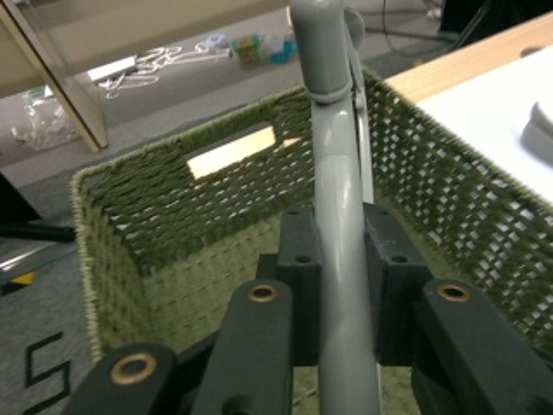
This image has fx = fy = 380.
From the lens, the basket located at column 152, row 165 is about 30cm away.
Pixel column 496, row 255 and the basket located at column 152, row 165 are 26cm apart.
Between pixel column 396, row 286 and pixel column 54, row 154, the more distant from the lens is pixel column 54, row 154.
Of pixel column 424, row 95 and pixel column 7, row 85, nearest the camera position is pixel column 424, row 95.
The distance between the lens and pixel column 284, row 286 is 7cm.
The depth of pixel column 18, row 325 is 96cm.
